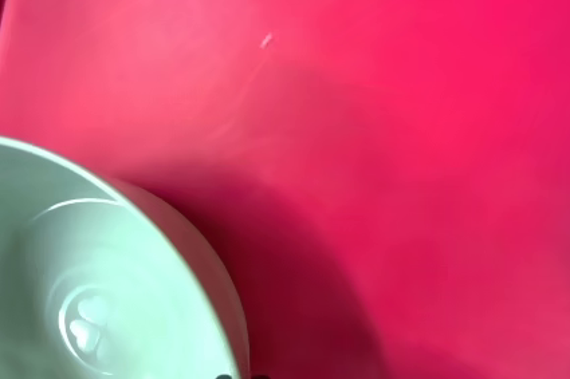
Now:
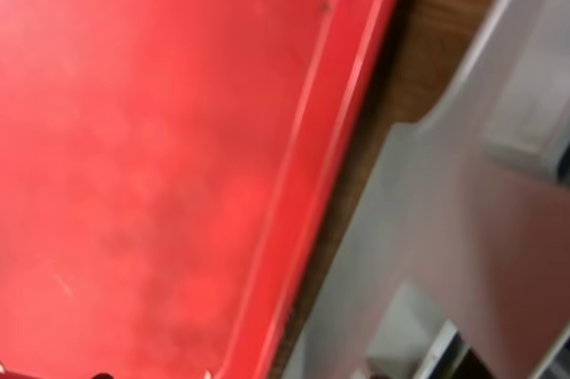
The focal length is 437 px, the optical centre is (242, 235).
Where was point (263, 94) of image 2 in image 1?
out of view
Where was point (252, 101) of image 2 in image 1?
out of view
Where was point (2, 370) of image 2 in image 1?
out of view
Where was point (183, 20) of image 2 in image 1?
out of view
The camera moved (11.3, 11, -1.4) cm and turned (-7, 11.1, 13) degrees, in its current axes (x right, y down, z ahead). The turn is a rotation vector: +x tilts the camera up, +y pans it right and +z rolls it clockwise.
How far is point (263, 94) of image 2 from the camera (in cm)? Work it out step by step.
Match in image 1: out of view, so can't triangulate
Depth: about 15.2 cm
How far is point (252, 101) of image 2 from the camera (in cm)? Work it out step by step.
Match in image 1: out of view, so can't triangulate
Depth: about 15.3 cm
